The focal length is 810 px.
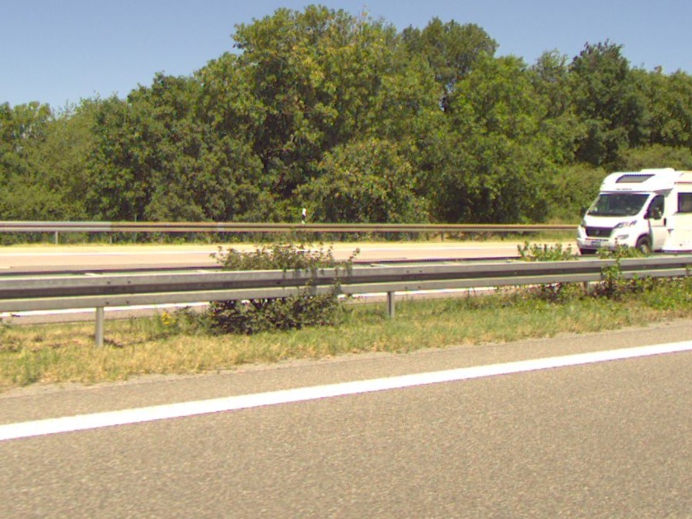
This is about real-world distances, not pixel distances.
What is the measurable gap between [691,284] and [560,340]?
5.21 metres

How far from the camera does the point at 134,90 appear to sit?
59124 mm

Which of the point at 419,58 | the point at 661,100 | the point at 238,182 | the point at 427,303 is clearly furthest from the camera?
the point at 661,100

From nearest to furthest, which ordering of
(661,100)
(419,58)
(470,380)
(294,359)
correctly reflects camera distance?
(470,380) → (294,359) → (419,58) → (661,100)

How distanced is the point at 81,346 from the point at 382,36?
50984mm

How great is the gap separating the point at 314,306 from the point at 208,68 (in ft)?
150

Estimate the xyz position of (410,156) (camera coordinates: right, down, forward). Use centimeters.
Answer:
(400, -644, 5335)

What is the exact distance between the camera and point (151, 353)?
7.35m

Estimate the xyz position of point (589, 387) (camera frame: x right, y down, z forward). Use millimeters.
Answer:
(1893, 967, 7025)

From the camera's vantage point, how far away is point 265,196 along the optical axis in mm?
51201

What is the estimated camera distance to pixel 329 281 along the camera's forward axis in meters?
9.47

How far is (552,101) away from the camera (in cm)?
6124

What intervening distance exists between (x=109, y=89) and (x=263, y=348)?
58.4 metres

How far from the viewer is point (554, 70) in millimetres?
62209

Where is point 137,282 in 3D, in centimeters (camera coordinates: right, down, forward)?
(-210, 23, 803)

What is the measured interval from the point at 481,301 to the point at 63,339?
5.76 m

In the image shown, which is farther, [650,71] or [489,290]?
[650,71]

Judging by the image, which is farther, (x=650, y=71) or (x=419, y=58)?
(x=650, y=71)

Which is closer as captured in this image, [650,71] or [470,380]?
[470,380]

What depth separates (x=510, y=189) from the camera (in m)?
51.1

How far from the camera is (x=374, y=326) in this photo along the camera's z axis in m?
9.32

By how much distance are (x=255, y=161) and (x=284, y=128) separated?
739cm

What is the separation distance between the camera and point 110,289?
309 inches
